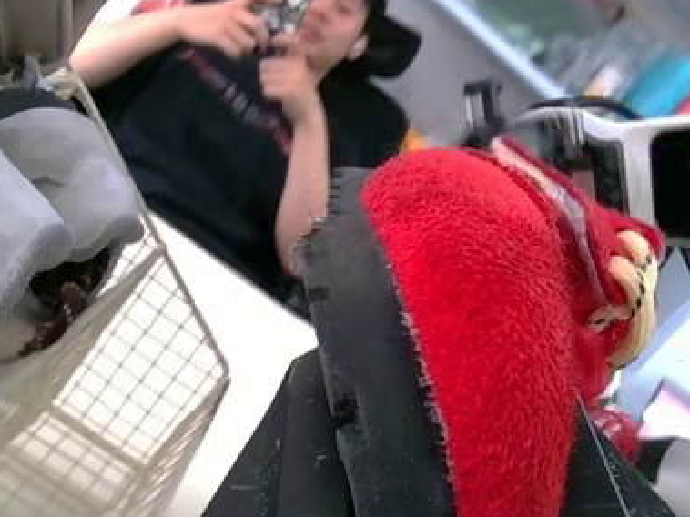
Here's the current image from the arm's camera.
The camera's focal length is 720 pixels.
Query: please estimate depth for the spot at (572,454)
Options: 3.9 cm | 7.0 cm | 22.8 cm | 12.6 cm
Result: 7.0 cm
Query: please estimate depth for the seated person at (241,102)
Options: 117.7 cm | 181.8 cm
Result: 117.7 cm
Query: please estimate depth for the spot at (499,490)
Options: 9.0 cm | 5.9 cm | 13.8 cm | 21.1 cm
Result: 5.9 cm
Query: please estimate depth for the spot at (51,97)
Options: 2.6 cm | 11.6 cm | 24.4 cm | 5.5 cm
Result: 24.4 cm
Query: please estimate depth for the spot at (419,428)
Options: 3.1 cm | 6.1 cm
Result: 6.1 cm
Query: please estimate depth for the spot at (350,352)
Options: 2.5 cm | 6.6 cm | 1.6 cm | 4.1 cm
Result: 6.6 cm
